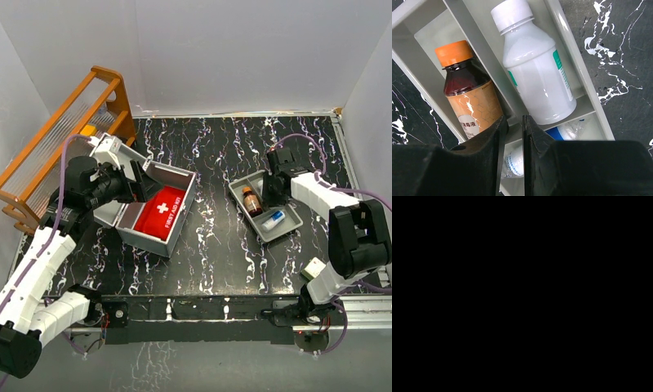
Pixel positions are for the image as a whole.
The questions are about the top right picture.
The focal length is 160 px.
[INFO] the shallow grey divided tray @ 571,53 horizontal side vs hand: right
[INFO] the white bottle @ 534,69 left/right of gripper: right
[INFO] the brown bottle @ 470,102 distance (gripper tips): 4.1cm
